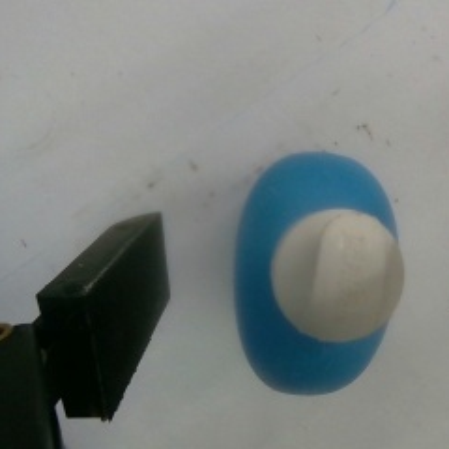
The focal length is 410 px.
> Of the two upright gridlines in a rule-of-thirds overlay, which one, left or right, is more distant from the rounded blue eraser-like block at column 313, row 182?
Left.
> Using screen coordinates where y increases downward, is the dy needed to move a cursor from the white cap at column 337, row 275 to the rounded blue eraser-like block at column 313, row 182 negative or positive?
Negative.
